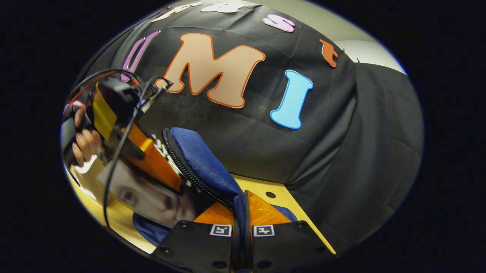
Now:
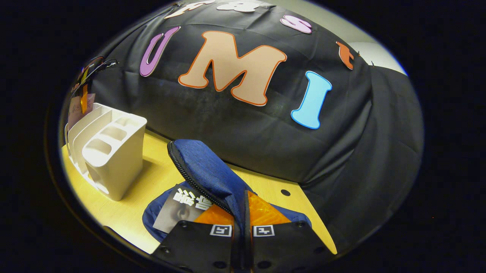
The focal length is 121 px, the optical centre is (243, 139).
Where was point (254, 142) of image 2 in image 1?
[234, 146]
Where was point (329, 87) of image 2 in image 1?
[310, 85]
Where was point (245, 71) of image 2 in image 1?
[221, 73]
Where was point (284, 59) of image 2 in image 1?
[263, 58]
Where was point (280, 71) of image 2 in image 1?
[257, 71]
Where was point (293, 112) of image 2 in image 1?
[272, 113]
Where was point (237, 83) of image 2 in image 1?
[214, 86]
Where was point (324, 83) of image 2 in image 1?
[305, 82]
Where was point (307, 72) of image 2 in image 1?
[287, 72]
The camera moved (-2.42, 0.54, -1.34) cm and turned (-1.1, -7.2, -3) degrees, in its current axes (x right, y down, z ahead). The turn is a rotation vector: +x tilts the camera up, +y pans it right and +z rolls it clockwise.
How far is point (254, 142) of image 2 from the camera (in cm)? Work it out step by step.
Match in image 1: (234, 146)
Lens distortion: small
With the camera's turn undone = (234, 146) rotated by (1.1, 7.2, 3) degrees = (249, 144)
Disparity in x = 249 - 254 = -5 px, too small to triangulate
Depth ~ 51.4 cm
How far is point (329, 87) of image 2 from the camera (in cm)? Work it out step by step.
Match in image 1: (310, 85)
Lens distortion: too large to triangulate
Depth ~ 43.6 cm
